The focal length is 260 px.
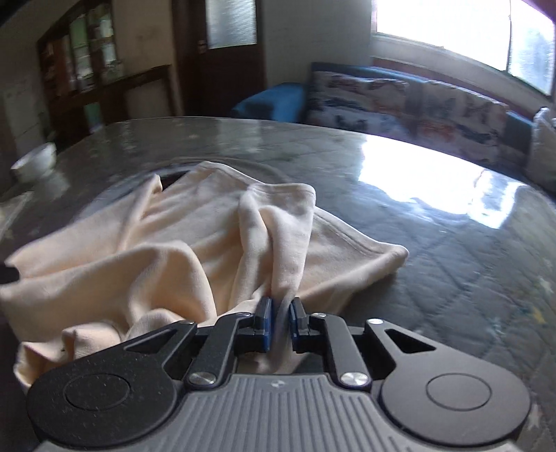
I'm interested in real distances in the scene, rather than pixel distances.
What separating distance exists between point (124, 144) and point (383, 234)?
1.786 feet

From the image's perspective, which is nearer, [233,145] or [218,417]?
[218,417]

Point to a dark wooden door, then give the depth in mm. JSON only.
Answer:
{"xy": [222, 52], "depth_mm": 1785}

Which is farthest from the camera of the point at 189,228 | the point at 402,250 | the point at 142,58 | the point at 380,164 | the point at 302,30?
the point at 142,58

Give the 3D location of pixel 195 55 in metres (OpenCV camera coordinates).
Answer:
(-0.771, -1.744, 1.860)

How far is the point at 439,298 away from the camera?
17.9 centimetres

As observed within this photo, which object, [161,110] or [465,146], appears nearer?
[465,146]

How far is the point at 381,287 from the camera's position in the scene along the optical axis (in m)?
0.18

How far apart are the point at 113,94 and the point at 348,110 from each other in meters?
1.72

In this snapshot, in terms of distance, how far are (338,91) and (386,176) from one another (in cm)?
133.7

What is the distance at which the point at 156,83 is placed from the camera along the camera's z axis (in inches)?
73.86

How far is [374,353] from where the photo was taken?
71 mm

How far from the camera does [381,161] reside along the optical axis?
1.163ft

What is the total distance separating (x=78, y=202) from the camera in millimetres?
310

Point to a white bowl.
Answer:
(35,162)

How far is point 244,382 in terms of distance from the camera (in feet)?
0.18

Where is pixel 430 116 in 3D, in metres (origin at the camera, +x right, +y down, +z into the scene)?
(0.939, -0.767, 1.249)

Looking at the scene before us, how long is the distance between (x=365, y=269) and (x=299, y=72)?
1.86 meters

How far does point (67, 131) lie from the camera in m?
2.67
